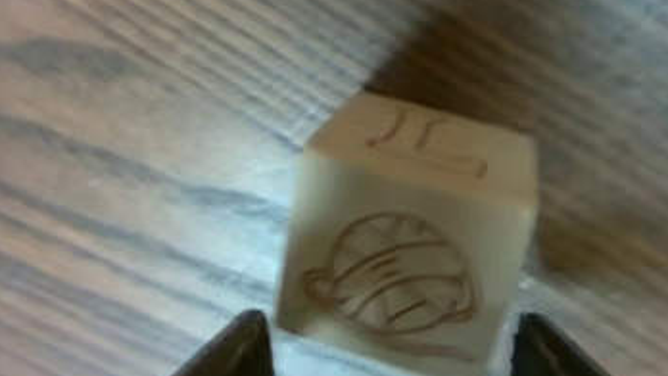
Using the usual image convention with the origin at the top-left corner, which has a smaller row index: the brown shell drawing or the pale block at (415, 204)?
the pale block

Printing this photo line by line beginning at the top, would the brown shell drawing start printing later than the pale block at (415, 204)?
yes

